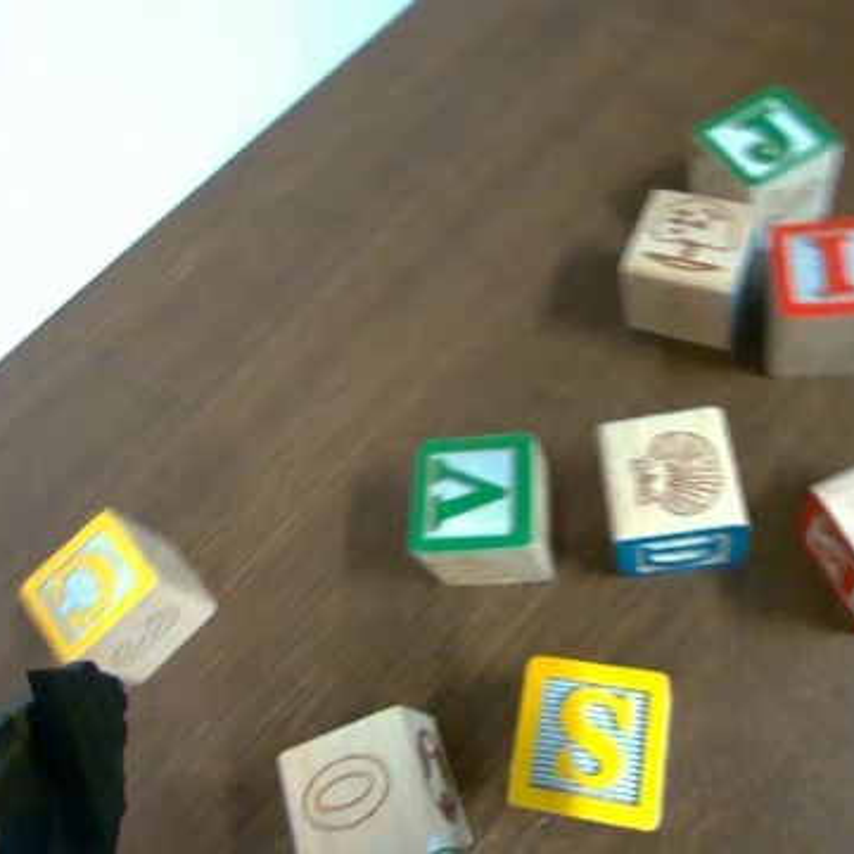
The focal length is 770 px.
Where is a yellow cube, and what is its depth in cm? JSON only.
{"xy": [594, 710], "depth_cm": 16.1}
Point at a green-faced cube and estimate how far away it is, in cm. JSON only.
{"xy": [480, 530], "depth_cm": 18.4}
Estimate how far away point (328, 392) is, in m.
0.250
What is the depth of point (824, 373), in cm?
21.5
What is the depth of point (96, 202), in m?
0.282
